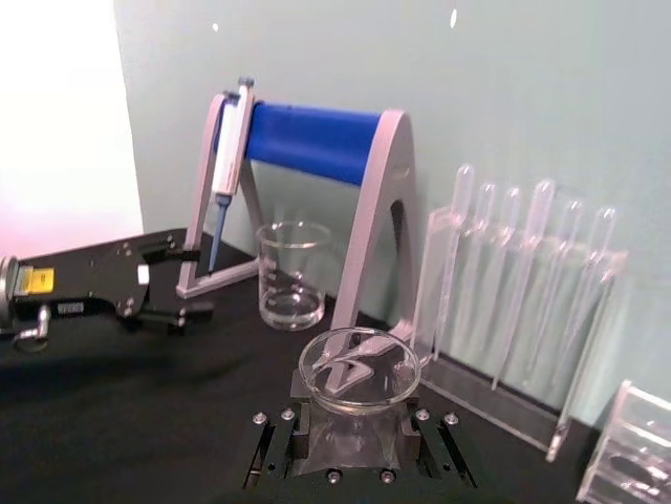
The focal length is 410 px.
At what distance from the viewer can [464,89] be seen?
405 millimetres

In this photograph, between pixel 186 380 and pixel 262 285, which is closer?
pixel 186 380

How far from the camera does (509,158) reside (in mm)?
392

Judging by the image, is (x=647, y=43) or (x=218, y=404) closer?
(x=647, y=43)

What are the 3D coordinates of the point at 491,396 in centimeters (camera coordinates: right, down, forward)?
(16.2, 14.7, 42.0)

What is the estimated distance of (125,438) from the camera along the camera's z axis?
350 millimetres

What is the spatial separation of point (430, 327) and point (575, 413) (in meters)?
0.161

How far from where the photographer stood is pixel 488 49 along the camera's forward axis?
381 mm

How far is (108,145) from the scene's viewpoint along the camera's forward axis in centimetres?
96.0

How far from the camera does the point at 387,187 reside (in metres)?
0.376

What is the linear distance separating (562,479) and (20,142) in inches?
41.79

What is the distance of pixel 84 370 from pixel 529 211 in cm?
45.7

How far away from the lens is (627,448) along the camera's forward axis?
0.357m

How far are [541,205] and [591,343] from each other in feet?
0.426

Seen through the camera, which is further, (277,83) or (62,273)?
(277,83)

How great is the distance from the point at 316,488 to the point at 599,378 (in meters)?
0.387

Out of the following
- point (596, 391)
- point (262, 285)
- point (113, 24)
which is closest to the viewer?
point (596, 391)

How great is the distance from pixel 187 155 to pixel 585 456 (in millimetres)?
789

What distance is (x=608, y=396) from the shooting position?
1.249 feet

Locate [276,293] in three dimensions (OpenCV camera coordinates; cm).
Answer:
(-6.9, 5.1, 50.7)

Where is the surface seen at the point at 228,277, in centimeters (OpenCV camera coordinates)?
(-15.9, 3.9, 62.8)

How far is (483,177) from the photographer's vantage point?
1.359 ft

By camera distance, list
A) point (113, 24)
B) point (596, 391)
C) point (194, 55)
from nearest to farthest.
1. point (596, 391)
2. point (194, 55)
3. point (113, 24)
